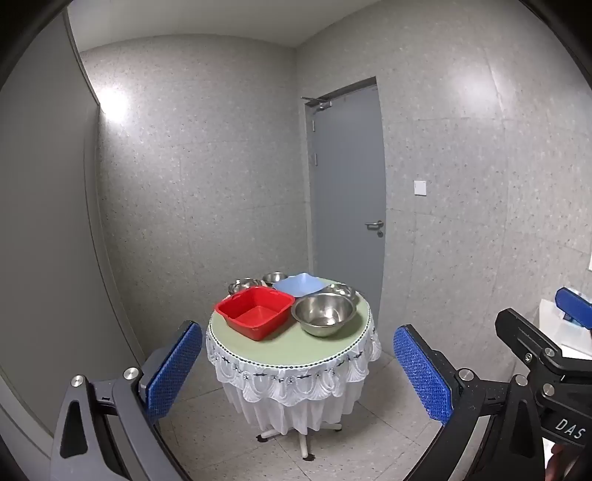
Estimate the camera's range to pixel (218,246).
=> The camera is 2.03 metres from pixel (218,246).
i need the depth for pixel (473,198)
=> It's 1.03 metres away.
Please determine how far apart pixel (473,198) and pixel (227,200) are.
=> Somewhere around 1.94 metres.
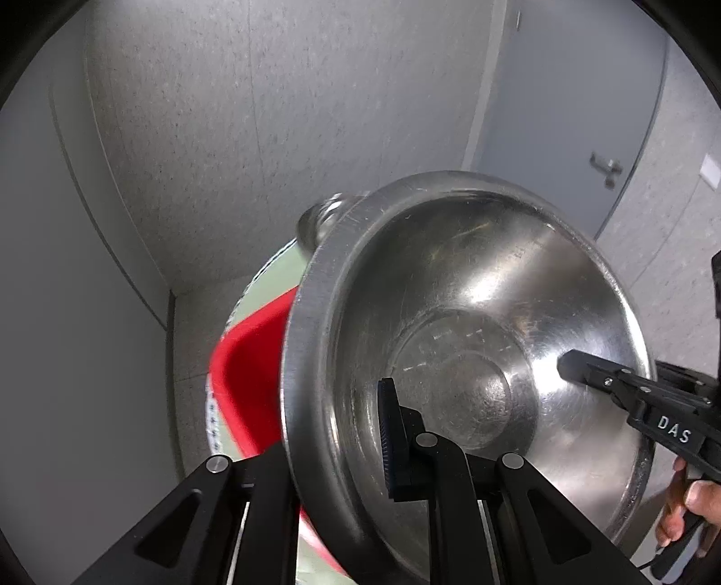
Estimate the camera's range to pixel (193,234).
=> The camera is 1.28 metres from pixel (193,234).
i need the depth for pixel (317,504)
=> It's 0.06 metres away.
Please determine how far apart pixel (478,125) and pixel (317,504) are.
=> Somewhere around 1.73 metres.
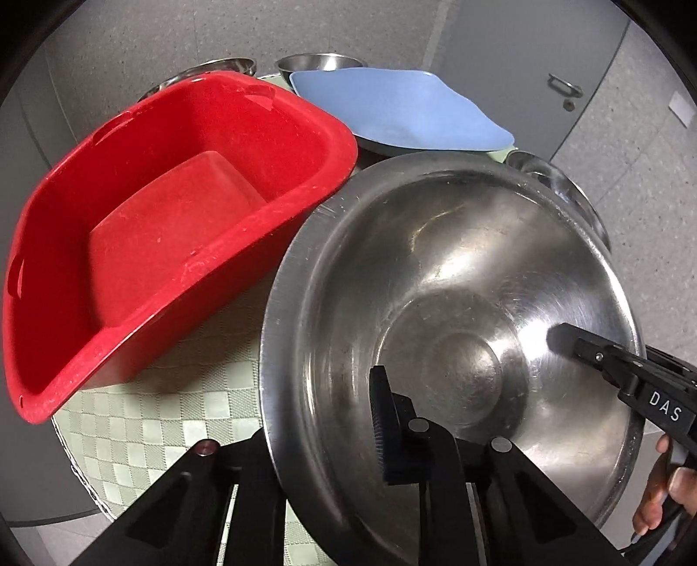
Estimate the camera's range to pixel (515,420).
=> The camera is 0.16 metres from pixel (515,420).
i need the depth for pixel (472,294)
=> It's 0.19 metres away.
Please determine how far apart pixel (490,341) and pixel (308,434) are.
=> Somewhere around 0.16 metres.
